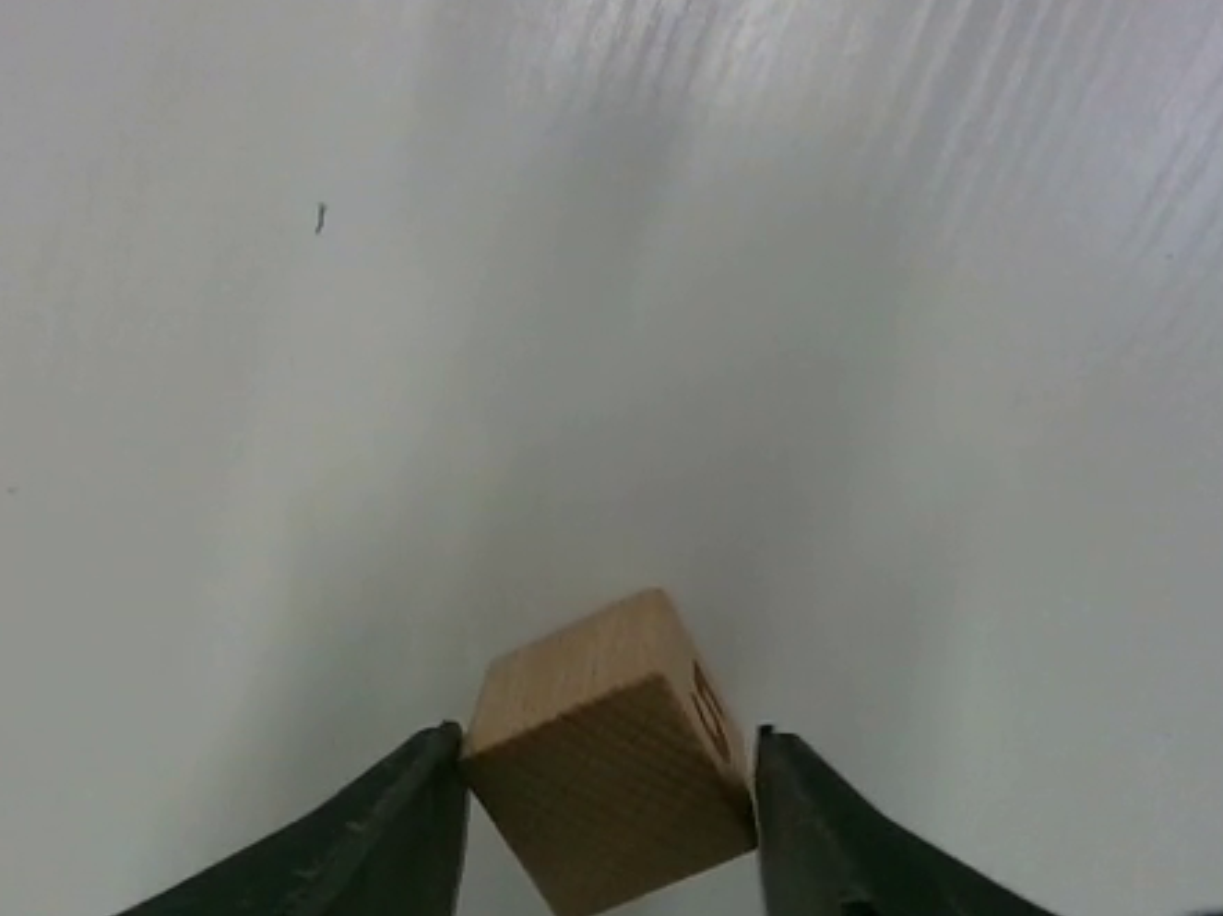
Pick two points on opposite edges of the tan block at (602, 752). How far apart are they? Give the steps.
Actual size ≈ 3.8 cm
Edge pixels: (548, 638), (664, 883)
Size in the image = √((664 − 548)² + (883 − 638)²) = 271 px
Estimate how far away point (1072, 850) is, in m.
0.173
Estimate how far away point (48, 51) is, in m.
0.133
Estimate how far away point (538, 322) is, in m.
0.144
